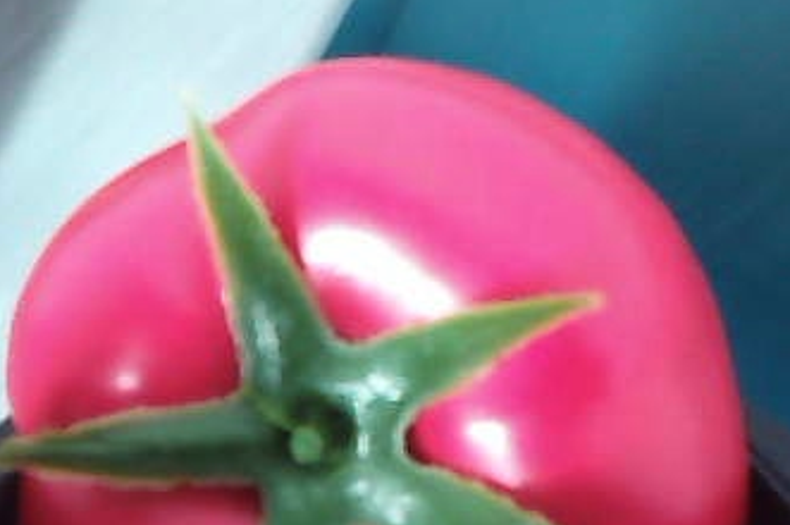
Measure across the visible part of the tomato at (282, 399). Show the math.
Physical size: about 5.9 cm
Endpoints: (13, 399), (738, 399)
Size in the image = 738 - 13 = 725 px
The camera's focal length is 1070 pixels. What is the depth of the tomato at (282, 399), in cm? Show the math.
Distance = focal length * physical size / size in the image = 1070 * 5.9 / 725 = 8.7 cm
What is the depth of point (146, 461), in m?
0.079
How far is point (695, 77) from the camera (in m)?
0.259
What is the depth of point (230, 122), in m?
0.095
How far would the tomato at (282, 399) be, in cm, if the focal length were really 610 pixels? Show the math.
Distance = focal length * physical size / size in the image = 610 * 5.9 / 725 = 5.0 cm
